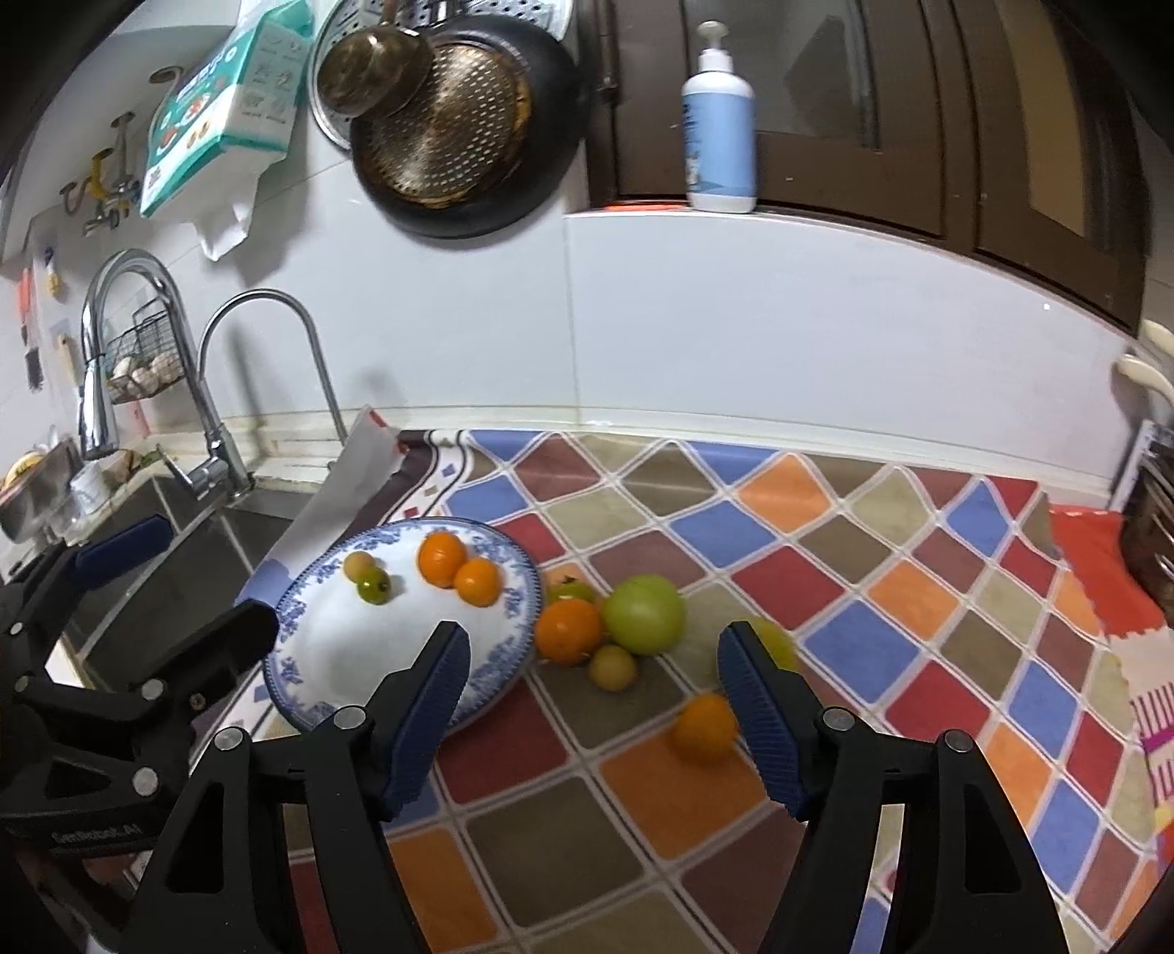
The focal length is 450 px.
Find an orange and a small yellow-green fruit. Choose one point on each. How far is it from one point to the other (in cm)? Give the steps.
Orange: pixel (567, 632), depth ~ 25.5 cm
Small yellow-green fruit: pixel (611, 666), depth ~ 24.8 cm
Gap across the image ~ 3.2 cm
Depth gap = 25.5 - 24.8 = 0.7 cm
Straight-line distance = sqrt(gap across the image**2 + depth gap**2) = sqrt(3.2**2 + 0.7**2) = 3.3 cm
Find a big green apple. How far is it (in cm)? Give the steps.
Position in the image: (644, 613)
Edge pixels: (622, 582), (669, 649)
Size in pixels = sqrt((669 - 622)**2 + (649 - 582)**2) = 82 px
Physical size ~ 4.9 cm
Distance from the camera = focal length * physical size / size in pixels = 450 * 4.9 / 82 = 26.9 cm
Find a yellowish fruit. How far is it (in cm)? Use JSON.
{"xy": [780, 643], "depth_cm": 22.5}
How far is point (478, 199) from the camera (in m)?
0.30
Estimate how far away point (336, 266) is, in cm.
39.1
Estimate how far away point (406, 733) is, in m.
0.07
